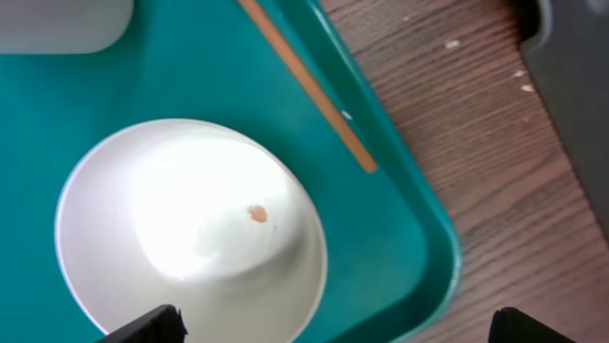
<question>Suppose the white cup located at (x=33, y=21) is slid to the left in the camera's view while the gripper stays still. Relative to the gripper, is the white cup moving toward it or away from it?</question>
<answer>away from it</answer>
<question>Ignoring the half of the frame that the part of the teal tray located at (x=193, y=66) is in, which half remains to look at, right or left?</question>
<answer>right</answer>
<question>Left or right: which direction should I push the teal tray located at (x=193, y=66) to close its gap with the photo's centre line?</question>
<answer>right</answer>
